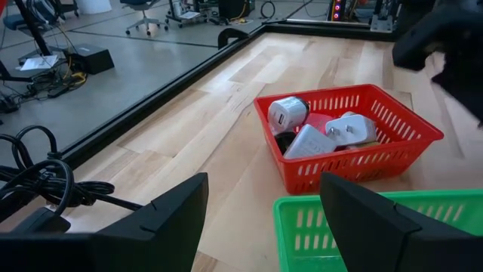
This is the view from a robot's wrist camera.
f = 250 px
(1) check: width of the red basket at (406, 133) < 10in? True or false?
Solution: true
